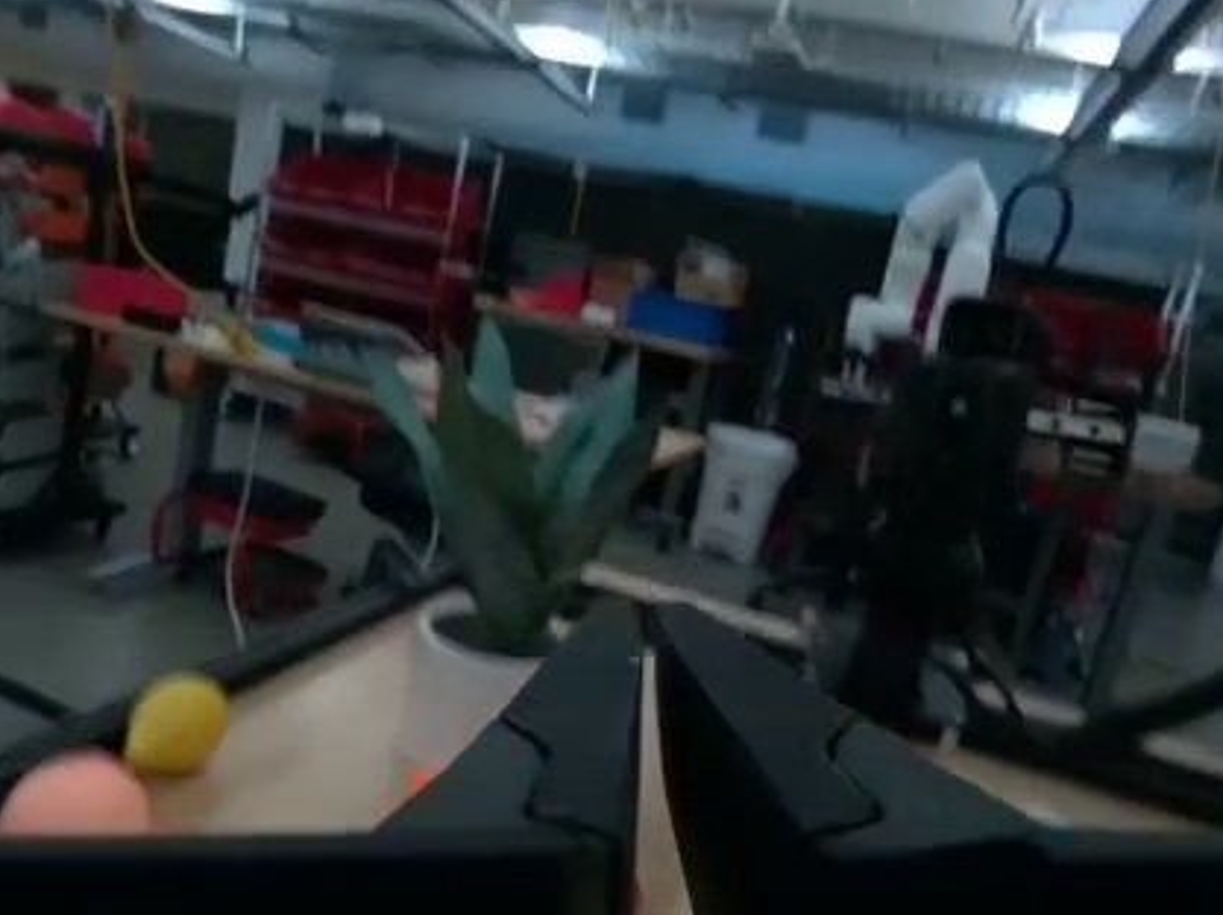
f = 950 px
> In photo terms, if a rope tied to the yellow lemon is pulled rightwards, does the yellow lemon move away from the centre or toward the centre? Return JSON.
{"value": "toward the centre"}
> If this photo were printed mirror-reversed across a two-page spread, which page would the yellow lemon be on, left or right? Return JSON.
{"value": "right"}
